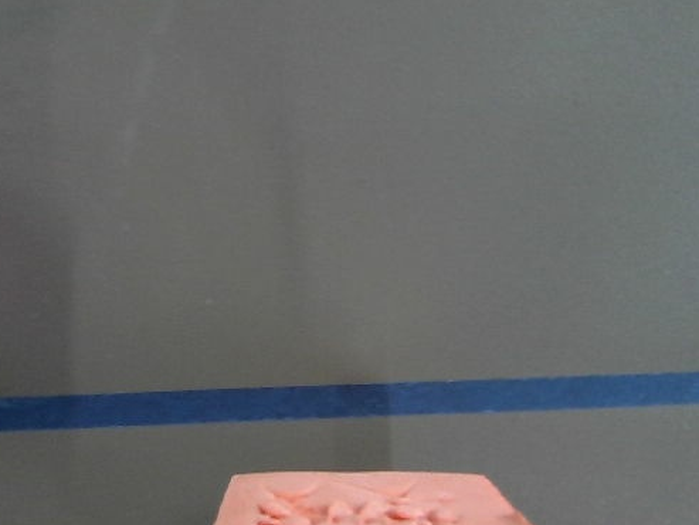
(1) How far into the scene is the spot at pixel column 265, row 379, counting from the camera? [millimeters]
Solution: ~198 millimeters.
(2) Which is at a greater distance from the camera, the spot at pixel column 312, row 464 or the spot at pixel column 331, row 524?
Solution: The spot at pixel column 312, row 464.
(3) Tell me how far into the scene the spot at pixel column 556, row 182 sits, measured from the camera. [millimeters]
Solution: ~210 millimeters.
(4) How far is the spot at pixel column 141, row 234 from me, looking through this camera? [millimeters]
Solution: ~199 millimeters.
(5) Tell me the distance from the viewpoint to the spot at pixel column 604, row 311. [millimeters]
Solution: ~208 millimeters.
(6) The spot at pixel column 694, row 71 is how far from the camera? [millimeters]
Solution: ~218 millimeters.
